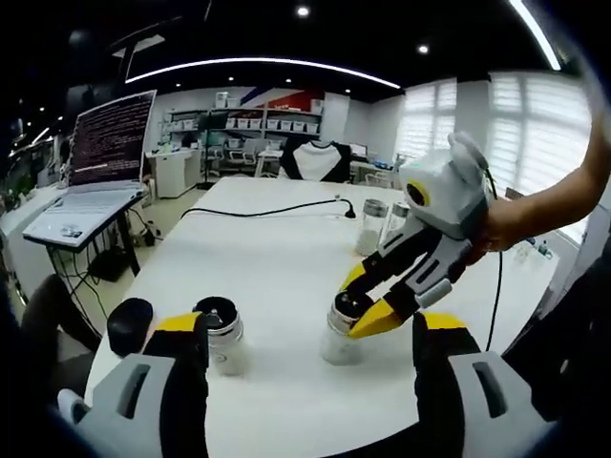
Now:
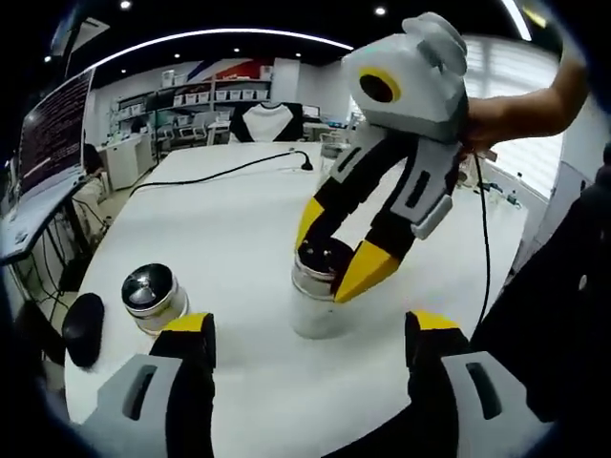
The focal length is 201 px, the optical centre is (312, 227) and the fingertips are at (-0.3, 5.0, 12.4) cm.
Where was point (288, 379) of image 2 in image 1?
[308, 392]
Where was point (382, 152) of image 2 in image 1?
[418, 239]
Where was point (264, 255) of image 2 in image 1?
[305, 296]
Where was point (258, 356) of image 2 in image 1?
[286, 373]
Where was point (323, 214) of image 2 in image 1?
[363, 275]
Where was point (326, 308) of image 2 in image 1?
[350, 344]
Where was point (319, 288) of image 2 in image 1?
[344, 327]
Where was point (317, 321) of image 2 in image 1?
[341, 351]
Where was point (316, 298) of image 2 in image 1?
[341, 334]
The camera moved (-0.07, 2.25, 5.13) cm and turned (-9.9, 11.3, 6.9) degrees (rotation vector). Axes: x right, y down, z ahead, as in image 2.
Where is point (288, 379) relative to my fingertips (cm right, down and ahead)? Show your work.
Same point in image 1: (308, 392)
Lens distortion: too large to triangulate
Depth ~ 12.9 cm
Right of the camera ~ -1.9 cm
Down from the camera ~ 12.4 cm
Offset = (right, down, depth) - fingertips = (-1.9, 12.4, 12.9) - (-0.3, 5.0, 12.4) = (-1.6, 7.4, 0.5) cm
Would the fingertips close on that exact spot? no
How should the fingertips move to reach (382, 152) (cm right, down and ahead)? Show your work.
Same point in image 1: (418, 239)
Lens distortion: too large to triangulate
Depth ~ 14.0 cm
Right of the camera ~ 5.4 cm
Down from the camera ~ -5.7 cm
Offset = (right, down, depth) - fingertips = (5.4, -5.7, 14.0) - (-0.3, 5.0, 12.4) = (5.7, -10.7, 1.6) cm
Would the fingertips close on that exact spot? no
